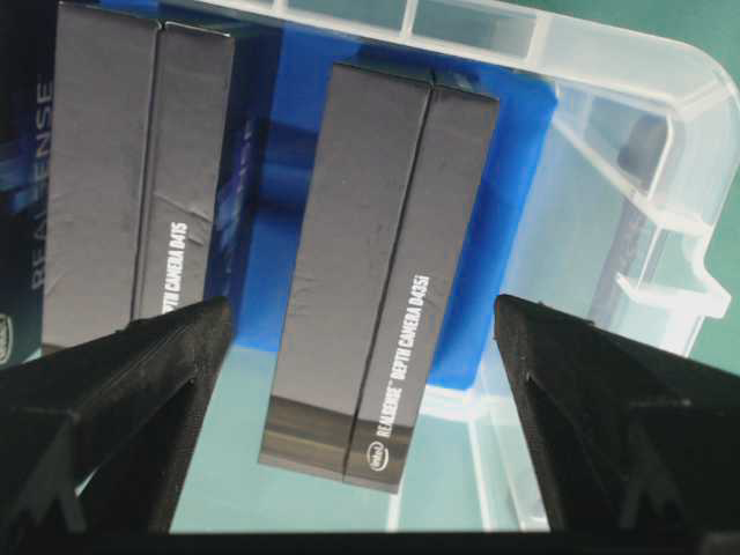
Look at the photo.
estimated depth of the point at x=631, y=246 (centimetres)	19.9
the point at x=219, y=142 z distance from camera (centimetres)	24.5
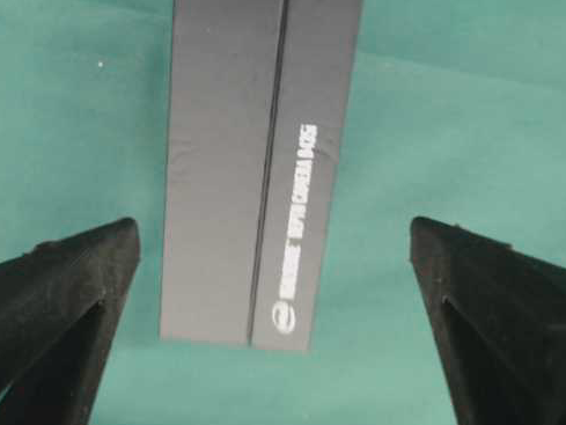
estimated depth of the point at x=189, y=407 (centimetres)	38.0
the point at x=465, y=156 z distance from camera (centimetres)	32.1
